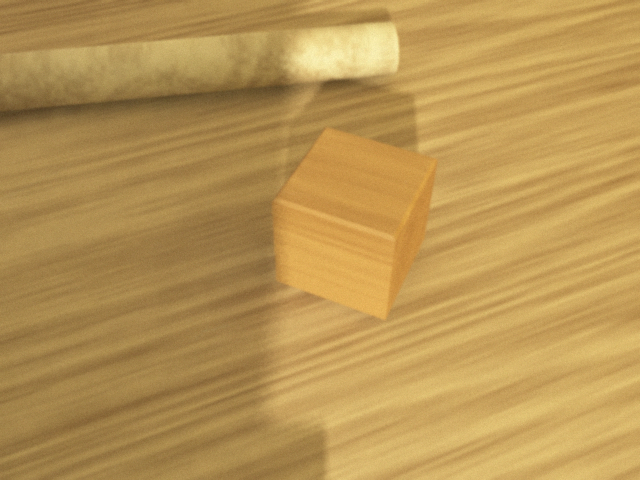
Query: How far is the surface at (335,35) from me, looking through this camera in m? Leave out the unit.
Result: 0.326
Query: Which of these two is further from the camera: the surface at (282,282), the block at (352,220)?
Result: surface at (282,282)
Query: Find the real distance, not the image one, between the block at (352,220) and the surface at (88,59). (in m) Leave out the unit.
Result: 0.163
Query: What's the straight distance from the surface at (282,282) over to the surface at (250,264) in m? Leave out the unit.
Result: 0.016
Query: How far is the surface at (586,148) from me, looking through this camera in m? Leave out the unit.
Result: 0.312
